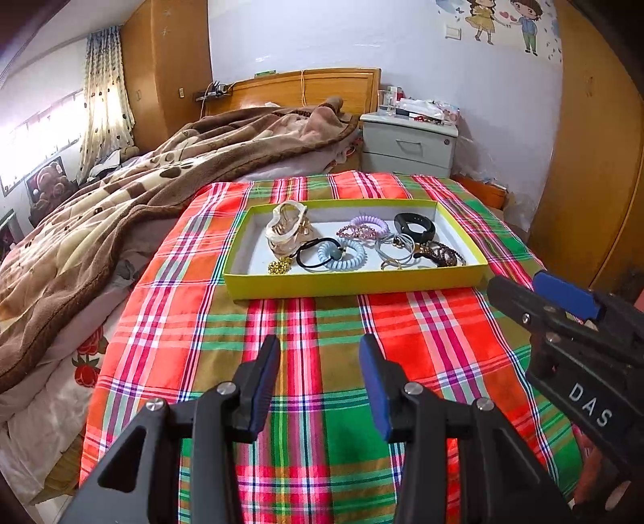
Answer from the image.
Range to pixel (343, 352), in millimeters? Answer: ~201 mm
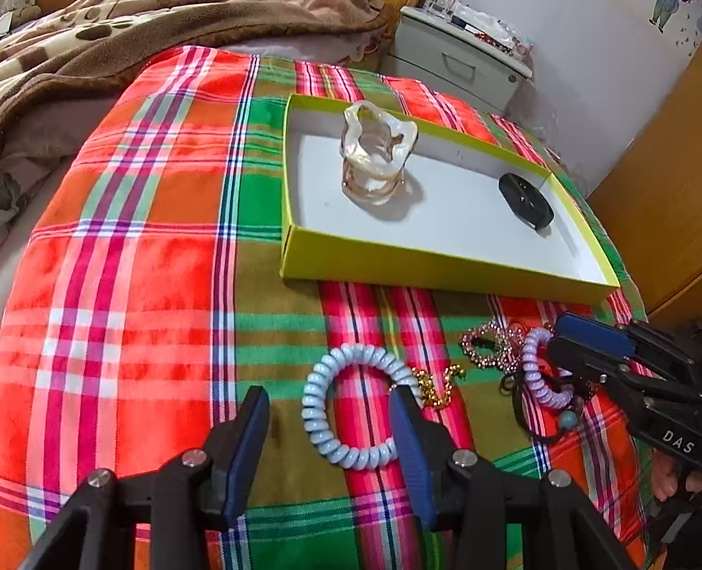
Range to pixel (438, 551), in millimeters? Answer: ~106 mm
